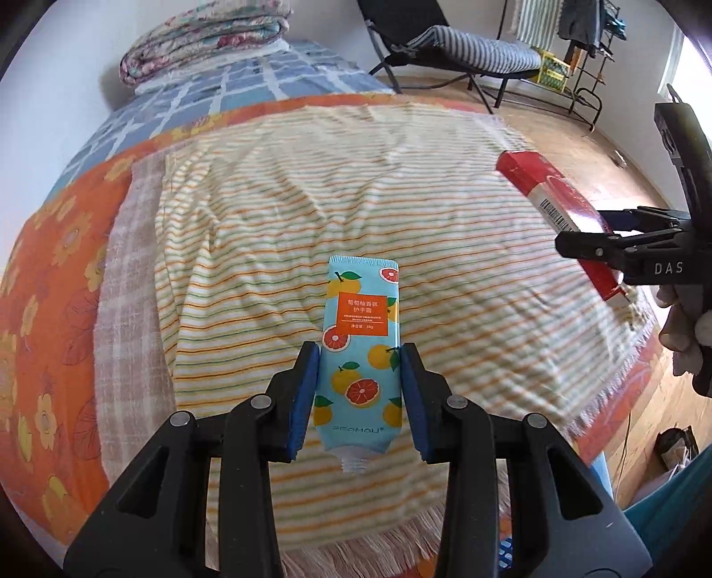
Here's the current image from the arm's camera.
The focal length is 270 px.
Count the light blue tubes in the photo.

There is one light blue tube.

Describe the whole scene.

A black gripper in the foreground holds a light blue tube with fruit pictures above a bed covered in layered, patterned cloths. On the right, a second black gripper holds a red box. A dark chair and a rack with hanging cloths stand on the wooden floor in the background.

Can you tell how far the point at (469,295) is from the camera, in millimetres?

201

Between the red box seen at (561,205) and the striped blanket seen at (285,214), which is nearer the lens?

red box

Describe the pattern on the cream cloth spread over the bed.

The cream cloth has thin orange and greenish stripes running across it.

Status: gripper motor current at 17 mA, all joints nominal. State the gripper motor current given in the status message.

17 mA

